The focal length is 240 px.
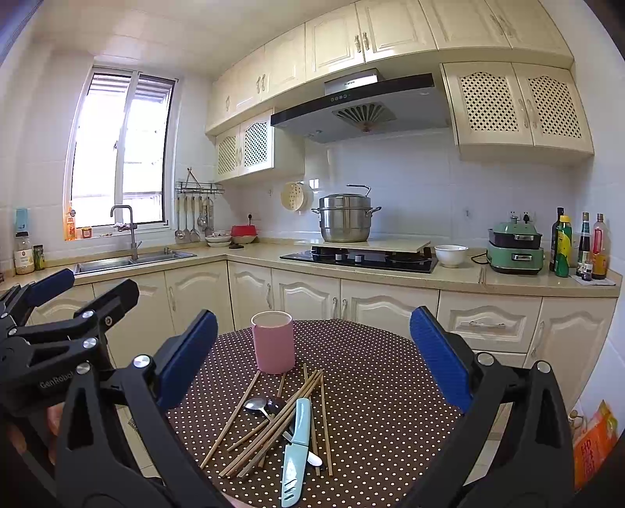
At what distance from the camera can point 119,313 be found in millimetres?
96

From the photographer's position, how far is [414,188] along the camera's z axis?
1.271 meters

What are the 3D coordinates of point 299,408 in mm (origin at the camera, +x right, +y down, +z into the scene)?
(-20, 243, 289)

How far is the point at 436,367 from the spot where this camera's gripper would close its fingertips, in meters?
0.072

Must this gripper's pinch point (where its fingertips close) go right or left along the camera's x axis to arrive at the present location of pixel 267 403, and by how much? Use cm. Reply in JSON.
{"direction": "left", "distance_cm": 7.4}

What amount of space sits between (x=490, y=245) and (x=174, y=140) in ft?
7.122

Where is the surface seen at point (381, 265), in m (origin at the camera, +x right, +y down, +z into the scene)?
(0.291, 0.099, 0.994)

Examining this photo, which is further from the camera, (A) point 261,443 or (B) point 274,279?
(B) point 274,279

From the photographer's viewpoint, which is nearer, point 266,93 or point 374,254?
point 374,254

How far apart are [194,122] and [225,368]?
194.6 centimetres

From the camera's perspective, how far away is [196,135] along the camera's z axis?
1692mm

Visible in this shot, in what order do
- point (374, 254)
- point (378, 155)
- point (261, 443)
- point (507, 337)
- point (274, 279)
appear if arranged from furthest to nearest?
point (378, 155), point (274, 279), point (374, 254), point (507, 337), point (261, 443)

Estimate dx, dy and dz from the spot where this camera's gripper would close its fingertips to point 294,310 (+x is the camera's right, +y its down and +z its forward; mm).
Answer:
(-95, 299, 1011)

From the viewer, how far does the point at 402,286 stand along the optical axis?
820 millimetres

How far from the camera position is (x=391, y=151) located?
132.1 centimetres

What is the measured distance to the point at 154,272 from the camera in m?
1.031

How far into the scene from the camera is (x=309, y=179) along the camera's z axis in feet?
5.581

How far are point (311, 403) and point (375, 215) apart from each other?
4.122ft

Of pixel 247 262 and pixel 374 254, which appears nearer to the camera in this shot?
pixel 374 254

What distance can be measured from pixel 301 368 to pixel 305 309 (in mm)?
662

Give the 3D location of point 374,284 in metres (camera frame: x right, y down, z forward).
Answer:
(0.234, 0.160, 0.887)

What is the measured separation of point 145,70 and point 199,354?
230.6 cm

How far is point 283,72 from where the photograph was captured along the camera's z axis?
3.986ft

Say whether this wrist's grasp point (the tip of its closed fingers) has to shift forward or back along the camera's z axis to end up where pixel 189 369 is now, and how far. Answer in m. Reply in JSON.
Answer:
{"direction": "back", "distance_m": 0.054}

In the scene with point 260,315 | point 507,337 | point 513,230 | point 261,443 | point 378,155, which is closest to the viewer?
point 261,443

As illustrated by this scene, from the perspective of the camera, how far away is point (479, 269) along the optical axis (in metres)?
0.804

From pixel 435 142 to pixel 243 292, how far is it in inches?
55.73
